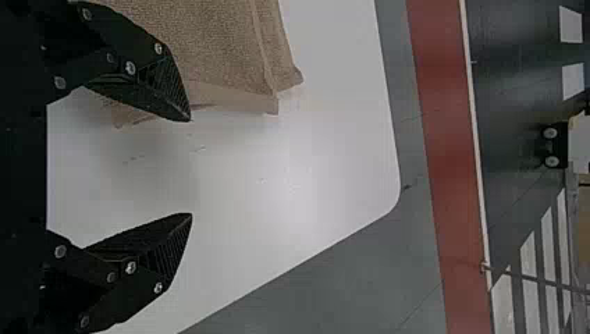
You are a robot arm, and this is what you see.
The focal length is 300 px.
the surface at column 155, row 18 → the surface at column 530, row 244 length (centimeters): 475
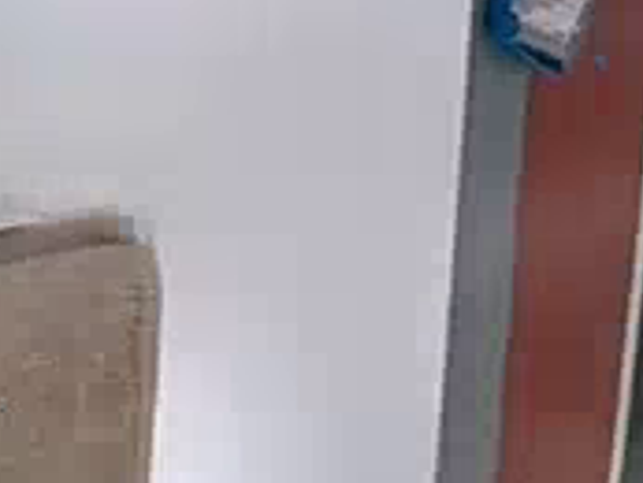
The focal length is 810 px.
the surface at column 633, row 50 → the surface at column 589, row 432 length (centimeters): 127
